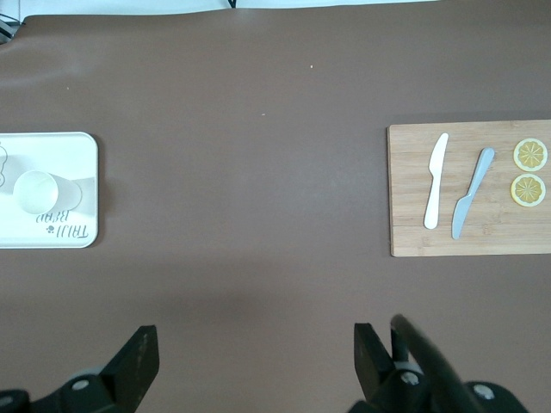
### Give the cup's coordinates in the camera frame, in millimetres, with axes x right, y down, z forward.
(-419, -27, 574)

